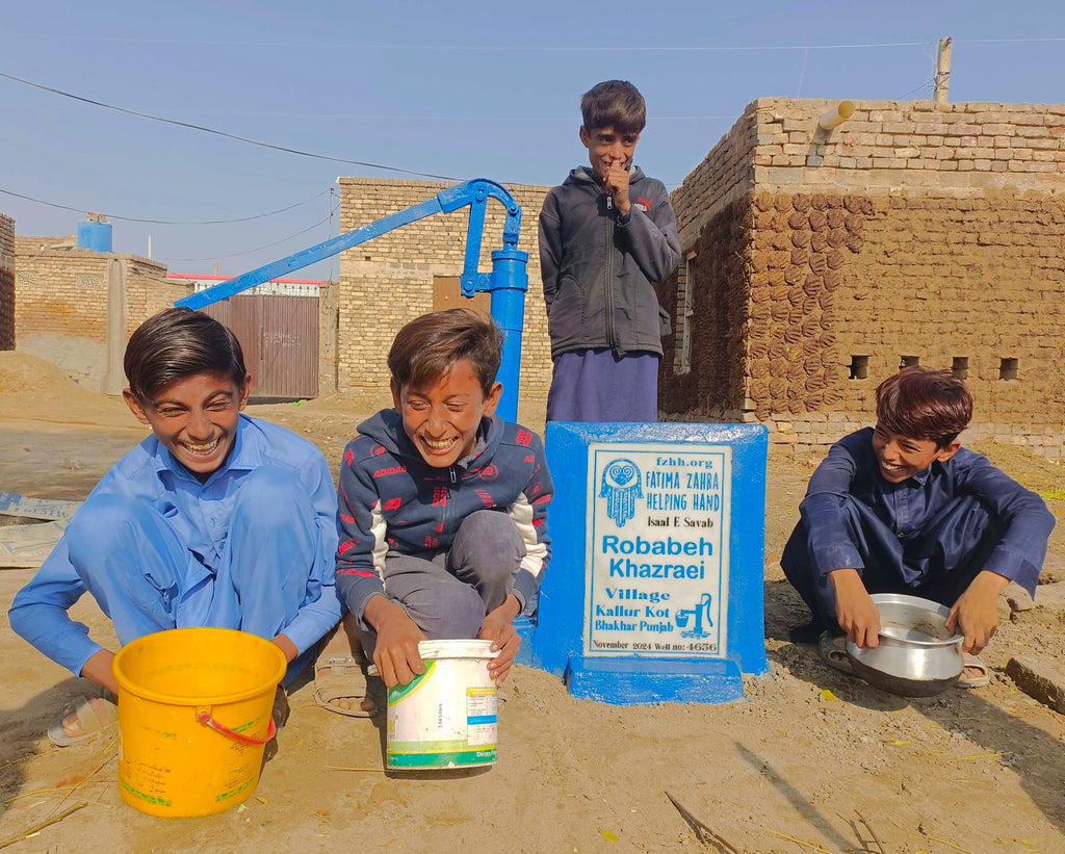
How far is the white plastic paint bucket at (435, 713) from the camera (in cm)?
159.9
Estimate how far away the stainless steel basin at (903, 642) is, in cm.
199.5
